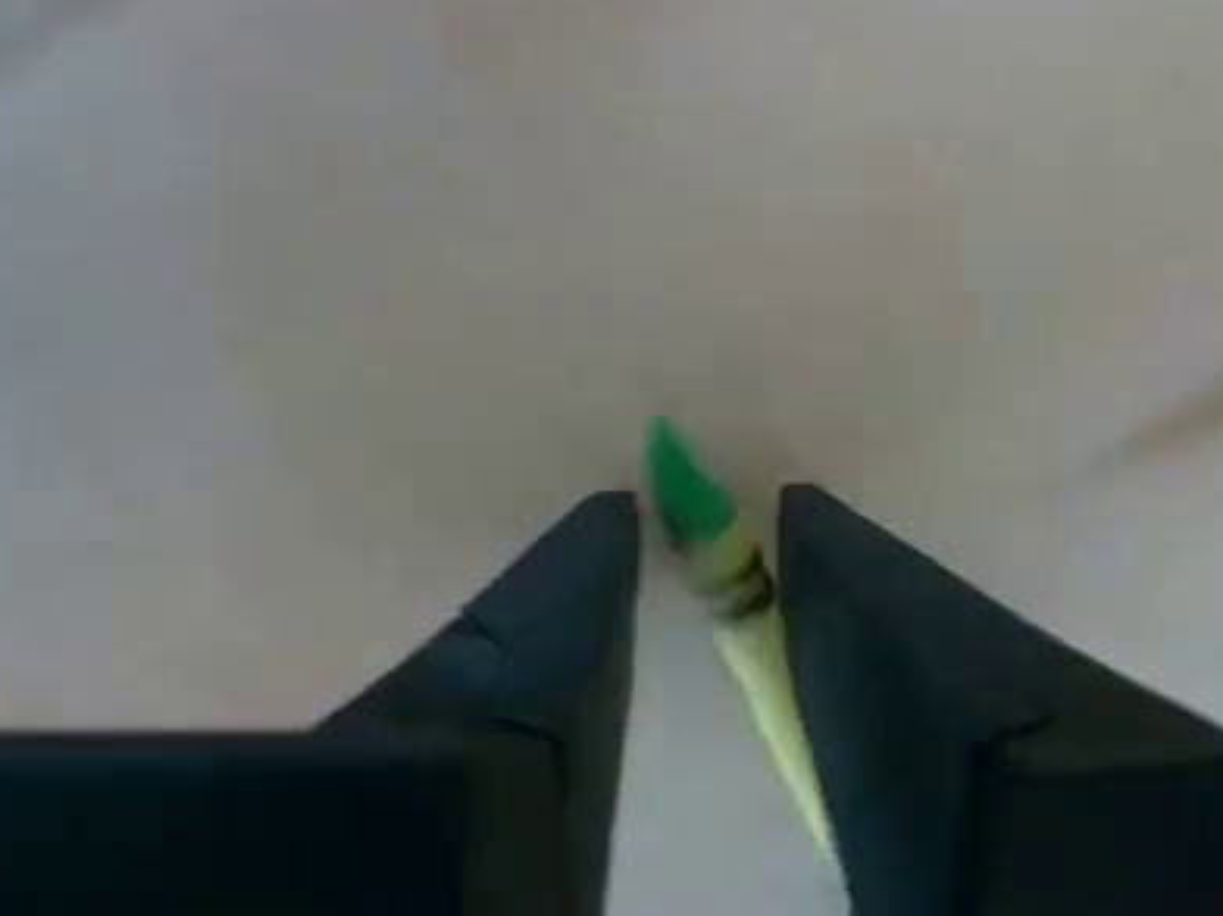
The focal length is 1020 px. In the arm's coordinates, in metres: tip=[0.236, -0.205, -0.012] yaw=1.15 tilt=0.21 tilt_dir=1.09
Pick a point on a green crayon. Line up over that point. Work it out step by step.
Green crayon: pixel (699, 517)
Going straight down, the gripper lands at: (713, 538)
Offset right in the image ≈ -0.004 m
Offset up in the image ≈ 0.007 m
Image right, in the arm's axes = (cos(yaw), sin(yaw)) = (cos(1.15), sin(1.15)) = (0.408, 0.913)
Image up, in the arm's axes = (-sin(yaw), cos(yaw)) = (-0.913, 0.408)
Move = offset right * image right + offset up * image up = -0.004 * (0.408, 0.913) + 0.007 * (-0.913, 0.408) = (-0.008, -0.001) m
Target = tip + move = (0.236, -0.205) + (-0.008, -0.001) = (0.228, -0.206) m
Length of the move = sqrt((-0.008)^2 + (-0.001)^2) = 0.008 m
Lined up already (within 0.02 m)? 0.008 < 0.02, so yes
